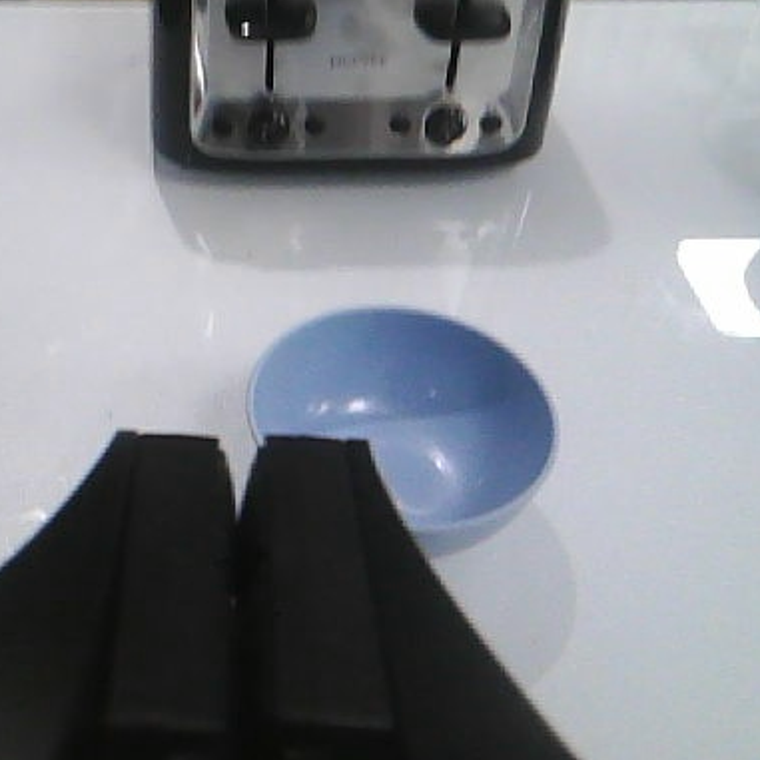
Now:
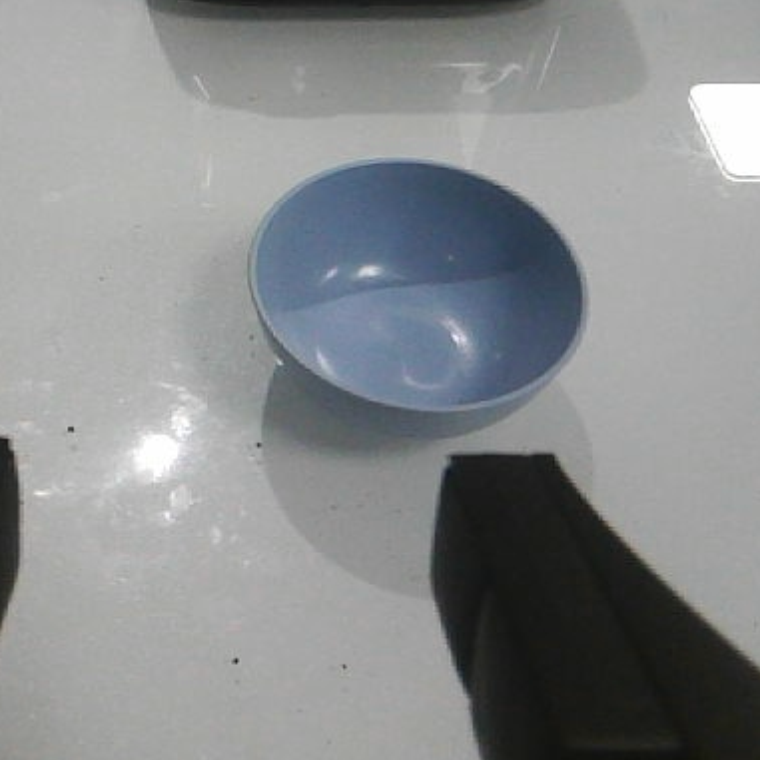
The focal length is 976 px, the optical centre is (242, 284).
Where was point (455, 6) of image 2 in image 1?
[432, 175]
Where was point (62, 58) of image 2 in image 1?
[78, 222]
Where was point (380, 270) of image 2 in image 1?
[368, 405]
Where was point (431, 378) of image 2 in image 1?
[418, 502]
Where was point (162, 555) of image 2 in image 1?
hidden
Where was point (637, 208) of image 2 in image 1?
[607, 352]
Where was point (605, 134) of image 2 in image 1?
[575, 286]
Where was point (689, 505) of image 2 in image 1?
[668, 627]
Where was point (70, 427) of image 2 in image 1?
hidden
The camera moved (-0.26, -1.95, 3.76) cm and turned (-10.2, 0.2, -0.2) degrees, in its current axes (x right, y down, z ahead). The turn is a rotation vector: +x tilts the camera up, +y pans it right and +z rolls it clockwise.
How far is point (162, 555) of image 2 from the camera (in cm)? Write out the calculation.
Same point in image 1: hidden, so can't triangulate
Estimated depth ~ 37.1 cm
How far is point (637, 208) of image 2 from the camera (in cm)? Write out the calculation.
Same point in image 1: (607, 352)
Lens distortion: small
Without the rotation = (607, 352) rotated by (10.2, -0.2, 0.2) degrees = (604, 179)
Shift in x = 604 - 637 = -33 px
Pixels from centre = 604 - 242 = 362 px
Depth = (focal length * move right - pixels from centre * move ahead) / shift = (976 * (-0.26) - 362 * 3.76) / (-33) = (-253.76 - 1361.12) / (-33) = -1614.88 / (-33) = 48.9 cm
